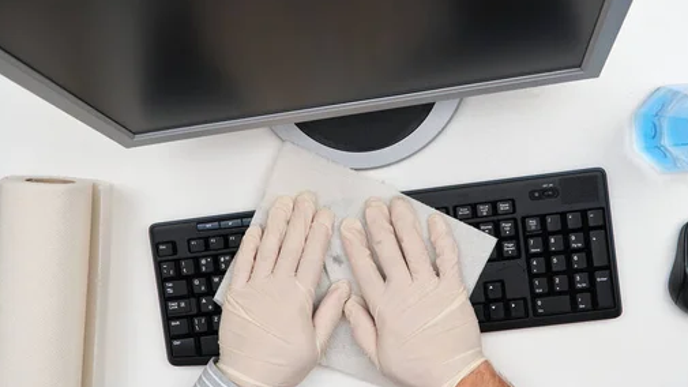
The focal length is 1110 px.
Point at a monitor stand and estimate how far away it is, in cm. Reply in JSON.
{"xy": [372, 134], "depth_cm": 109.2}
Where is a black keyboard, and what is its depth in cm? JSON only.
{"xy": [508, 284], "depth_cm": 107.5}
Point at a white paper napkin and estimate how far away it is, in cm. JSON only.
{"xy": [337, 263], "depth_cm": 109.7}
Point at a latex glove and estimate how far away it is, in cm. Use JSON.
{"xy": [412, 301], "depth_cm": 107.2}
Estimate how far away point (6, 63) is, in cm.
85.0
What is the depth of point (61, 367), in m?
1.057
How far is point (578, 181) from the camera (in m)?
1.064
